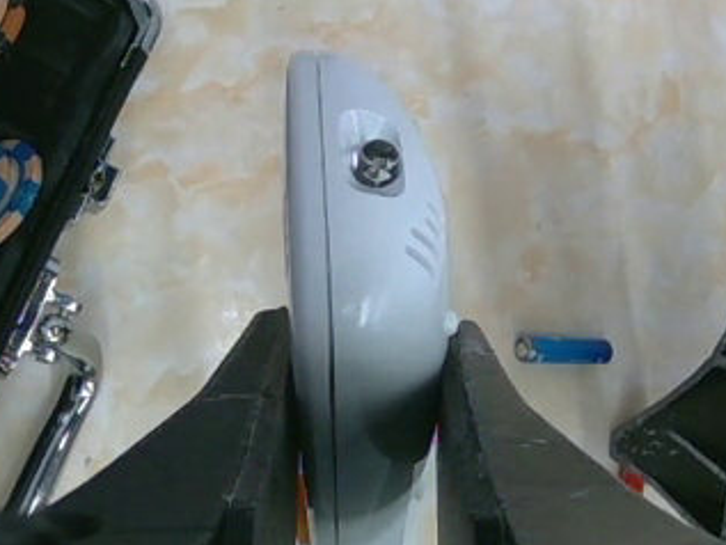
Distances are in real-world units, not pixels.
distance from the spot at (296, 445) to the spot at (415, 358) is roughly 1.9 cm
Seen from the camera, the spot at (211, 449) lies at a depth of 9.5 cm.
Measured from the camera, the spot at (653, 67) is 44.1 cm away.
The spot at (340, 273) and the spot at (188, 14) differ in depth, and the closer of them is the spot at (340, 273).
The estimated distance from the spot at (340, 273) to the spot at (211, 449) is 2.5 cm.
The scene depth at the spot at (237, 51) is 34.4 cm.
